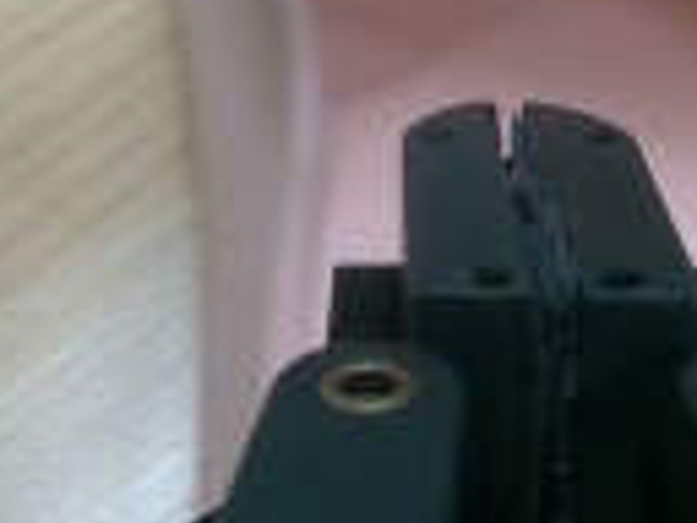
Q: distance between the spot at (503, 2) and the spot at (73, 111) (metres)?
0.073
Find the distance between the spot at (520, 264) and the camera. [metres]
0.080
How far apart, point to point, are the spot at (280, 449) and the spot at (225, 351) (metres)?
0.104
how far away is the spot at (84, 215) from the spot at (520, 264)
[metres]
0.120
Depth of the spot at (280, 449) from the viewer (metres)?
0.069
I'd like the distance from the camera to the spot at (661, 373). [metres]
0.077
distance camera the spot at (225, 351)
[metres]
0.171
What's the z-distance of the spot at (84, 215) from the camera (metres)?
0.188
